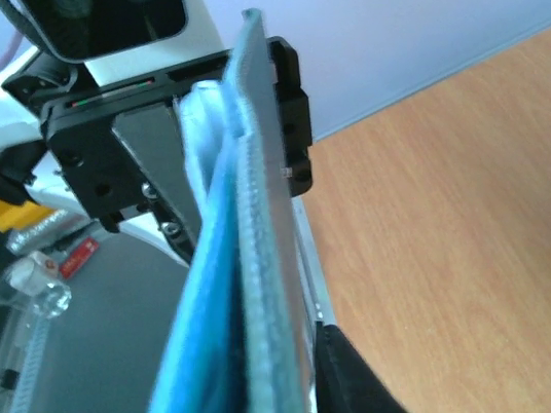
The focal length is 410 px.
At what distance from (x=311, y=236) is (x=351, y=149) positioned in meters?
0.164

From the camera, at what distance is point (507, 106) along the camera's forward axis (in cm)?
54.8

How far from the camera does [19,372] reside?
2.249 feet

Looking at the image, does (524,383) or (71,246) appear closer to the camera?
(524,383)

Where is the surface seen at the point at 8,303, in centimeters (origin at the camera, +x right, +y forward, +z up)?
(-45.3, 68.7, -16.5)

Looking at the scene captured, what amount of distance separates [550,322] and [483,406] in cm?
10.3

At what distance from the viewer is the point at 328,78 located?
676 millimetres

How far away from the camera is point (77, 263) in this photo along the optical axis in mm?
788

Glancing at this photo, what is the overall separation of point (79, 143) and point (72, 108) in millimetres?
14

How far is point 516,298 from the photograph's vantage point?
40.4 centimetres

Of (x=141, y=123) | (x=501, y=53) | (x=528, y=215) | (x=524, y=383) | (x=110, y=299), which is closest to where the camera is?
(x=141, y=123)

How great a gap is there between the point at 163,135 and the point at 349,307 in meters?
0.402

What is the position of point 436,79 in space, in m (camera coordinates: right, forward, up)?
(0.278, 0.689, 0.219)

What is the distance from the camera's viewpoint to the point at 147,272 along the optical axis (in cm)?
68.5

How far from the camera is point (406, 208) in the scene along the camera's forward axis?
52.7 cm

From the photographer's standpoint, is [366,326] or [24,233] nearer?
[366,326]

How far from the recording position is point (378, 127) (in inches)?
25.16

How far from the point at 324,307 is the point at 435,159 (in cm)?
25.3

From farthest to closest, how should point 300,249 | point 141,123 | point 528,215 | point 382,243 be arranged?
point 300,249 → point 382,243 → point 528,215 → point 141,123

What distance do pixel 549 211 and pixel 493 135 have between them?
0.447 feet

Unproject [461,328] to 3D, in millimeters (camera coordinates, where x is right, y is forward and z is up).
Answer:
(191, 412, -125)

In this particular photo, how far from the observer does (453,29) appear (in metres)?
0.646

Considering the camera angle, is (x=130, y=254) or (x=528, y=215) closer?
(x=528, y=215)
